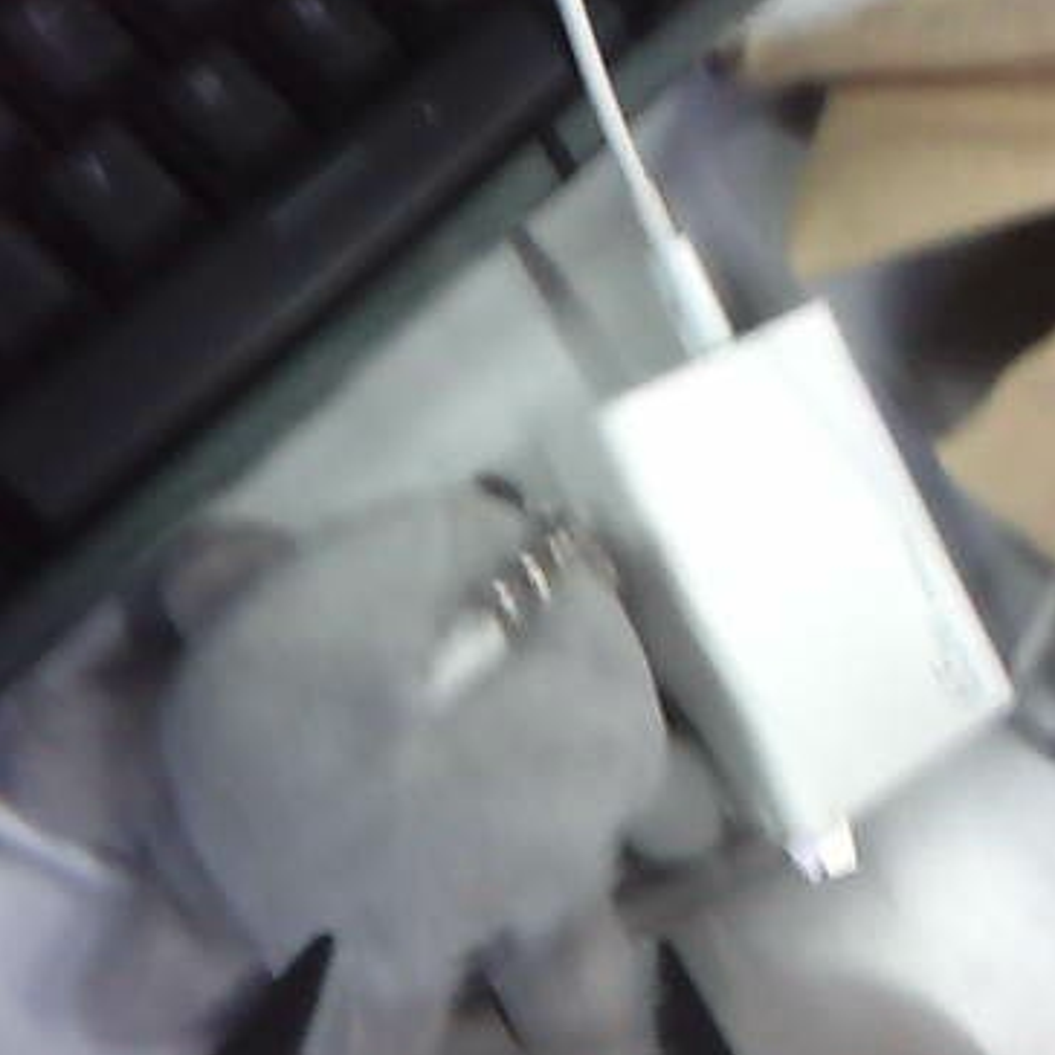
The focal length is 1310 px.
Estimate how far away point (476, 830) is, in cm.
14.0
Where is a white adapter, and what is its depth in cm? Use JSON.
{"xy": [807, 618], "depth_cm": 18.7}
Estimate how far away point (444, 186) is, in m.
0.190
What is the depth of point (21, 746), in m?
0.178
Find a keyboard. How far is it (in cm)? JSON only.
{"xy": [175, 59], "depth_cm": 17.7}
